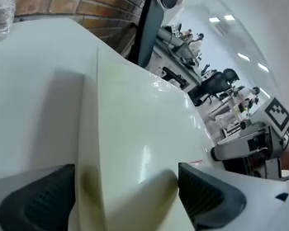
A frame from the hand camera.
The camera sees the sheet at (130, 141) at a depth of 4.0 in.
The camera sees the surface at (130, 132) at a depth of 4.1 in.
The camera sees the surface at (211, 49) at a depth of 181.1 in.
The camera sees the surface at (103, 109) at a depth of 4.0 in.
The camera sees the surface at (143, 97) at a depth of 5.3 in.
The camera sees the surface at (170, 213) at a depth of 3.5 in.
